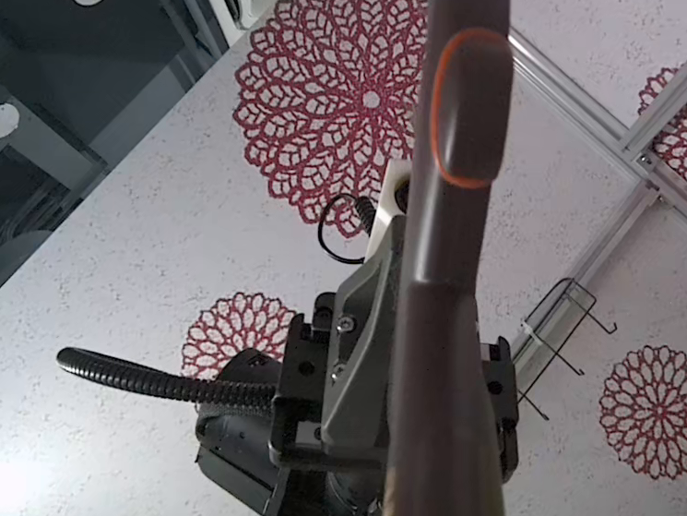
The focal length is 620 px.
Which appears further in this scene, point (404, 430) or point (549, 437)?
point (549, 437)

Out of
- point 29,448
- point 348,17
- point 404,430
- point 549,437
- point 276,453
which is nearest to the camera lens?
point 404,430

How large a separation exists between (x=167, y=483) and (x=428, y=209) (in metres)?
0.785

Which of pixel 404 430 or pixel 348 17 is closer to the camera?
pixel 404 430

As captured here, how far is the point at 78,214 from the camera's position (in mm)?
904

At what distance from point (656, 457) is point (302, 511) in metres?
0.642

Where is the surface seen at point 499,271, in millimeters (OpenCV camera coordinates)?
(222, 19, 837)

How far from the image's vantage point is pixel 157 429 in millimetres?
832

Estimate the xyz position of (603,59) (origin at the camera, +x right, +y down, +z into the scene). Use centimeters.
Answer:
(34.1, -24.0, 77.5)

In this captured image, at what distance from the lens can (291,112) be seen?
35.91 inches

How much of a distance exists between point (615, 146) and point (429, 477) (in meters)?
0.849

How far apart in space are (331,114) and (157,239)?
0.285 m

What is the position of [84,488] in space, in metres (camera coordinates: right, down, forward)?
(-0.315, 0.275, 0.824)

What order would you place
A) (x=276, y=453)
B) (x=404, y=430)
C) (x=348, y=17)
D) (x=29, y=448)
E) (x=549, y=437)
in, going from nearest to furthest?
(x=404, y=430)
(x=276, y=453)
(x=549, y=437)
(x=29, y=448)
(x=348, y=17)

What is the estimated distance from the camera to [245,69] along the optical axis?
36.70 inches

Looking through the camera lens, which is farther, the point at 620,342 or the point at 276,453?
the point at 620,342

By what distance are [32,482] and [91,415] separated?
0.100 metres

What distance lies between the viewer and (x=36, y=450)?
841 mm

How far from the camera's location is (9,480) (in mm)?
835

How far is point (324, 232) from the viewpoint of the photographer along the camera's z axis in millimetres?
865

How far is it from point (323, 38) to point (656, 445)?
2.344 feet

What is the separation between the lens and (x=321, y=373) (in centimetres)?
25.7

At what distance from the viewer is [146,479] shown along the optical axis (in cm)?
82.0
